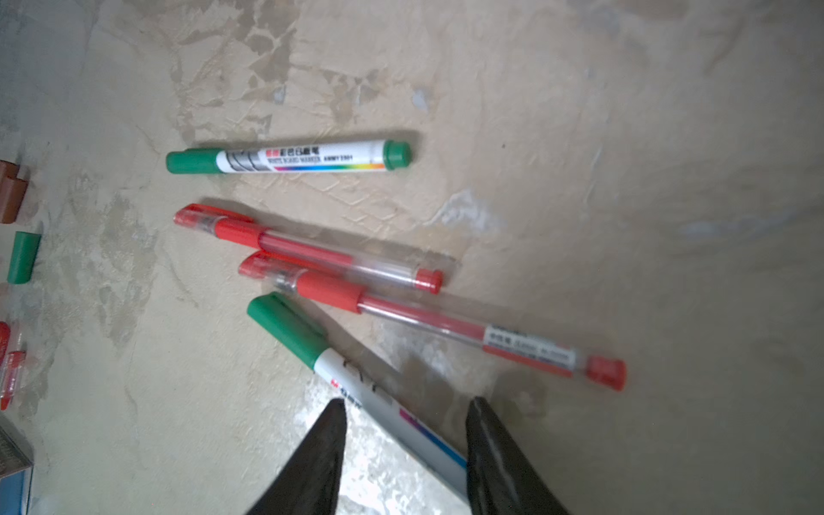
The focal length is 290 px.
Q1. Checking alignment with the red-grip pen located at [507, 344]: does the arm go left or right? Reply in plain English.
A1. Horizontally, the red-grip pen located at [507, 344] is offset from the gripper to the right.

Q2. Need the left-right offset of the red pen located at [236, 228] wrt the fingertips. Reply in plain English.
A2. Seen from the wrist camera, the red pen located at [236, 228] is offset from the fingertips by 8 centimeters left.

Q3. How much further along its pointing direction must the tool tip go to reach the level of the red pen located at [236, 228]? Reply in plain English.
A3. Looking down the gripper's axis, the fingertips are behind the red pen located at [236, 228] by 7 centimeters.

